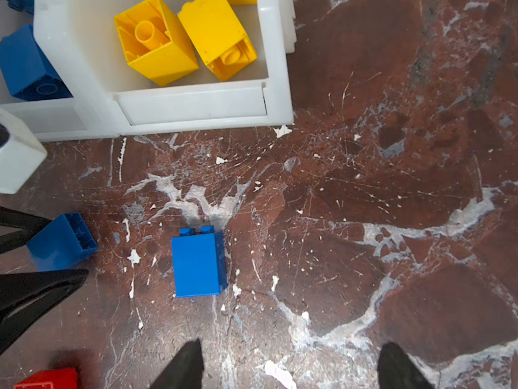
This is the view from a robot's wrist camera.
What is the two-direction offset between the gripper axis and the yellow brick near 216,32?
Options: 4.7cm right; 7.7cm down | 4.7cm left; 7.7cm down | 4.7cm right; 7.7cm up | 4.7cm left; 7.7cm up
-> 4.7cm left; 7.7cm up
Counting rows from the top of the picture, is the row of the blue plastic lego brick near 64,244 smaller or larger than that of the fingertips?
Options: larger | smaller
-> smaller
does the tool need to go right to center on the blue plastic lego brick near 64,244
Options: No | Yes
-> No
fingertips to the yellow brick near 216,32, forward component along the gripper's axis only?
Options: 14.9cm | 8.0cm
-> 14.9cm
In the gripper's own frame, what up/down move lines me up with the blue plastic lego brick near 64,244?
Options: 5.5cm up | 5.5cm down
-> 5.5cm down
